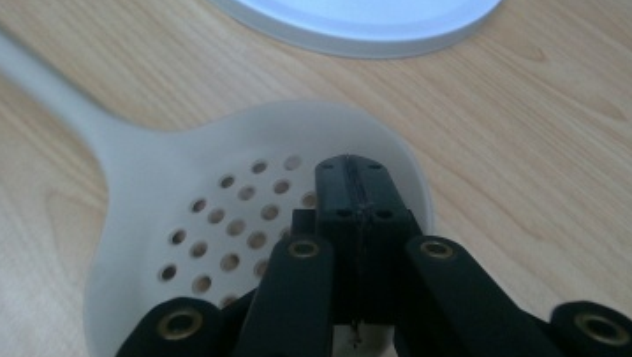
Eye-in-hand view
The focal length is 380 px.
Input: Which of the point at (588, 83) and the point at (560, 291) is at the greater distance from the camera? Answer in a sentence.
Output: The point at (588, 83) lies farther out.
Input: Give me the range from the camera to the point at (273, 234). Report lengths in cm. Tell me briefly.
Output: About 12.4 centimeters.
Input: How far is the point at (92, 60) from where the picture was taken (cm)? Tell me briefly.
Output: Roughly 16.2 centimeters from the viewpoint.
